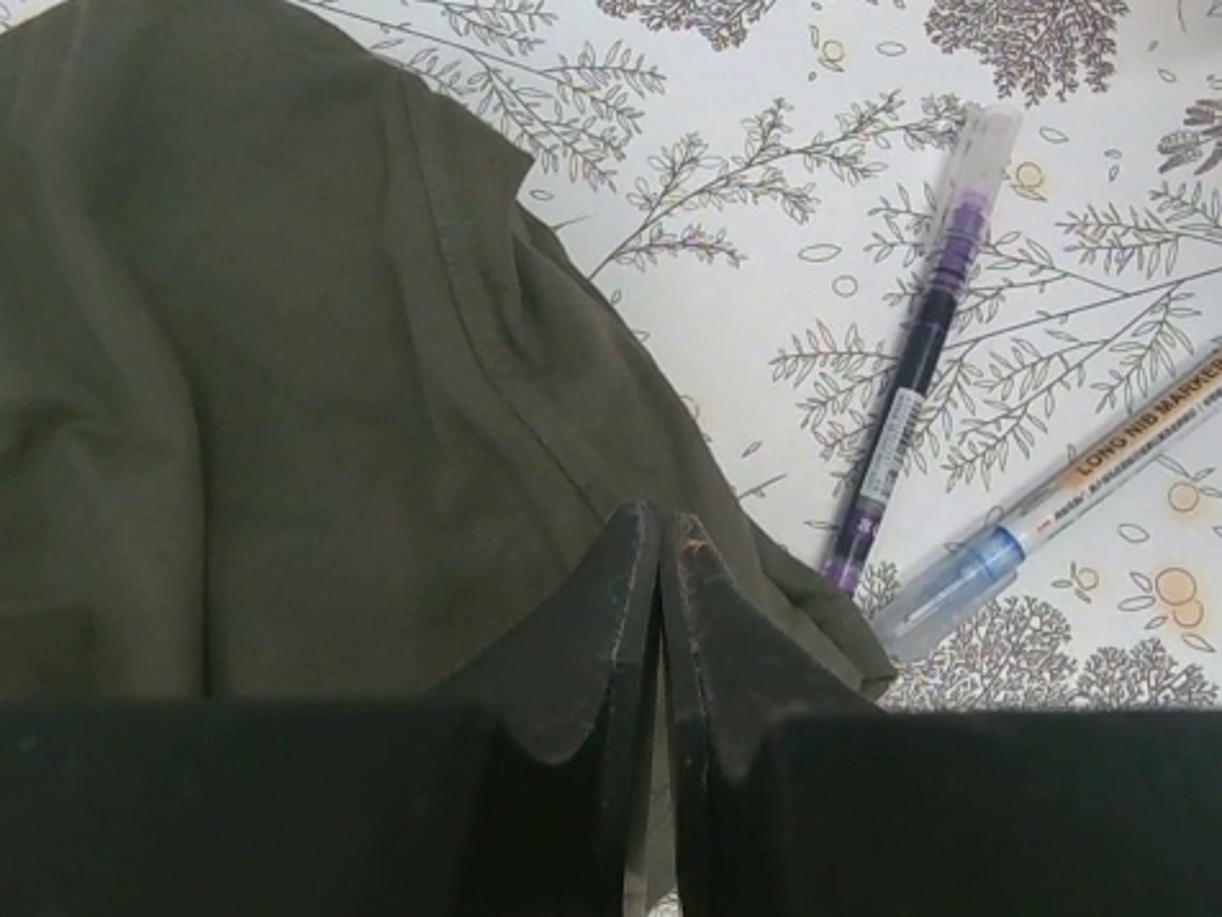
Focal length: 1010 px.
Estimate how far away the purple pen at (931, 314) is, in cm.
27.3
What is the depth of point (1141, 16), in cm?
28.8
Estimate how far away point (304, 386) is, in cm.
23.0
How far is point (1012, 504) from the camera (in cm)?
26.6
